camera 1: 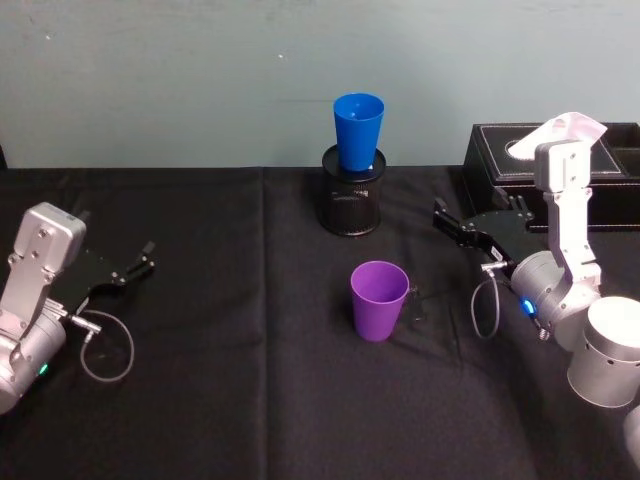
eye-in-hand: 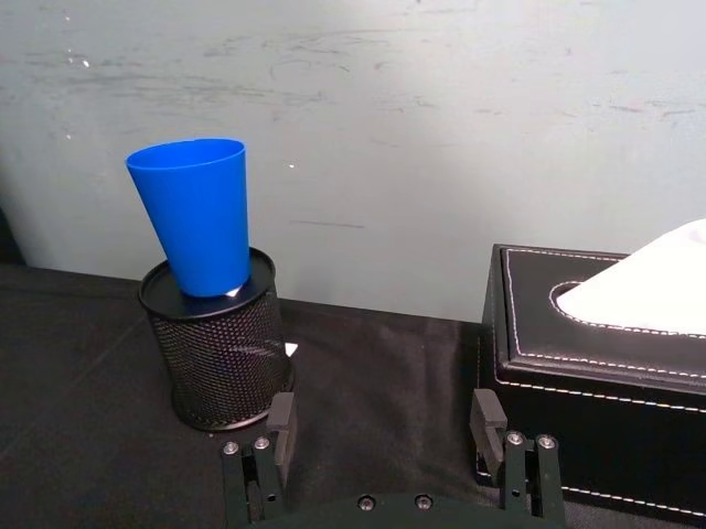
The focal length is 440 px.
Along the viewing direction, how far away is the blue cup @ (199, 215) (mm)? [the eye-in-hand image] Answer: 224 mm
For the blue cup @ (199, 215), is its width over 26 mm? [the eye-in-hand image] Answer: Yes
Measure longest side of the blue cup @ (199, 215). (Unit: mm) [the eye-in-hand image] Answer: 94 mm
